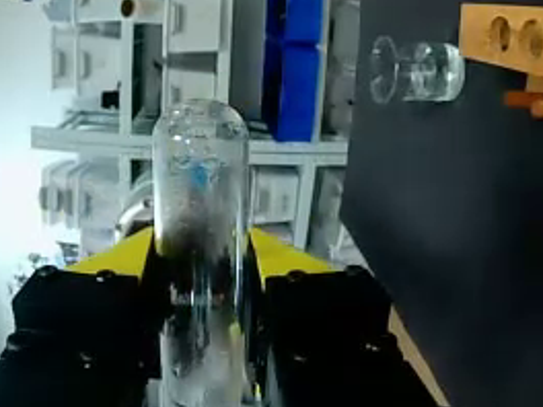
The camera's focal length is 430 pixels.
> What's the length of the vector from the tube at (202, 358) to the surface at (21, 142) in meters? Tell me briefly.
That's roughly 2.64m.
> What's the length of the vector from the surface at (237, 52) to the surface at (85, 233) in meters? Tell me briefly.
That's roughly 1.26m.
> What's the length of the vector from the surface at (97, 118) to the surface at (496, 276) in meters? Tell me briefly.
That's roughly 2.19m.
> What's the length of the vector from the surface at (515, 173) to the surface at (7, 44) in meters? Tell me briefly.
That's roughly 2.56m.
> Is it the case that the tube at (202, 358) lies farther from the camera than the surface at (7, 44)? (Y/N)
N.
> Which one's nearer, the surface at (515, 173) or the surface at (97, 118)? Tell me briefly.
The surface at (515, 173), by the look of it.
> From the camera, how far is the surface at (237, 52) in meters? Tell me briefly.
The surface at (237, 52) sits about 2.24m away.
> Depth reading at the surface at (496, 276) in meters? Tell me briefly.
That's 0.35m.
